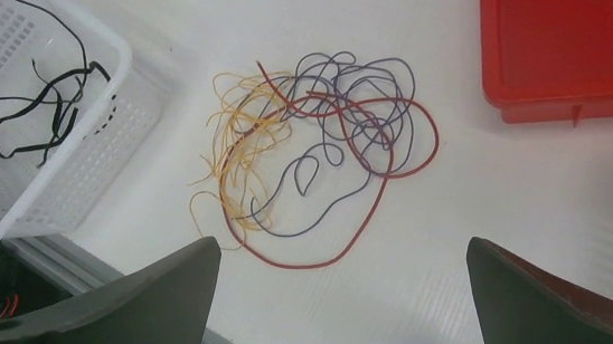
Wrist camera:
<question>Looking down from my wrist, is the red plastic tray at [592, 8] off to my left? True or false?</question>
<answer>False.</answer>
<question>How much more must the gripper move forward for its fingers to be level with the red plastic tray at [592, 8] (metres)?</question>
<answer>0.316 metres.</answer>
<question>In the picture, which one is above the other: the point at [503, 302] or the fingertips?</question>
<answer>The fingertips.</answer>
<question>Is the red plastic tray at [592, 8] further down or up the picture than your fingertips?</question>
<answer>Up.</answer>
